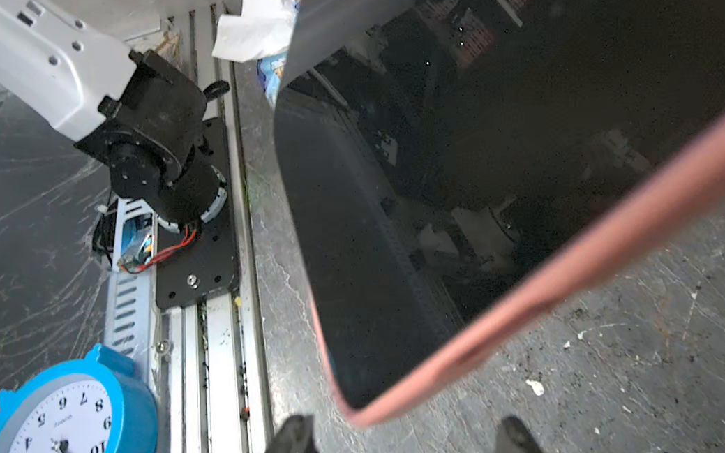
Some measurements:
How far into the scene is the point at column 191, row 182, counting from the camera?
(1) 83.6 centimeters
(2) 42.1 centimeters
(2) 42.1 centimeters
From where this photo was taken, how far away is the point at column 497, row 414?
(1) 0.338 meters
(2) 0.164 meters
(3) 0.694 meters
(1) 0.338 meters
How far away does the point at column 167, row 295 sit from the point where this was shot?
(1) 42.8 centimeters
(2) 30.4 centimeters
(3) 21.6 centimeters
(1) 42.8 centimeters
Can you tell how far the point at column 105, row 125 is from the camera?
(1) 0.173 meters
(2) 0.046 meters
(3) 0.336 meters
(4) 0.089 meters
(3) 0.336 meters
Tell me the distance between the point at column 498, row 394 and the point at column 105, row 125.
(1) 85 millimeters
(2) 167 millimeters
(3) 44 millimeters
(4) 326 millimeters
(4) 326 millimeters
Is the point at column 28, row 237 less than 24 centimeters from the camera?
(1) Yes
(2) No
(2) No
